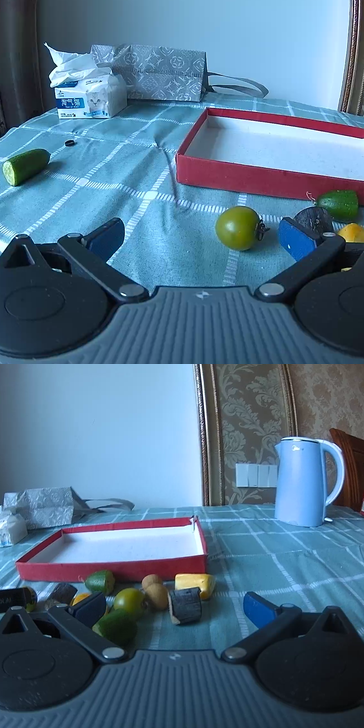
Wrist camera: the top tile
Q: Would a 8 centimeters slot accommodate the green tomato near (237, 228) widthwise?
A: Yes.
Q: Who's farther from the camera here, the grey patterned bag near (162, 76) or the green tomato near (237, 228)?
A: The farther one is the grey patterned bag.
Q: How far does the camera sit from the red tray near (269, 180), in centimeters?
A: 23.0 centimeters or so.
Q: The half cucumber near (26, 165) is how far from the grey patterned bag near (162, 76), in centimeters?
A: They're about 36.8 centimeters apart.
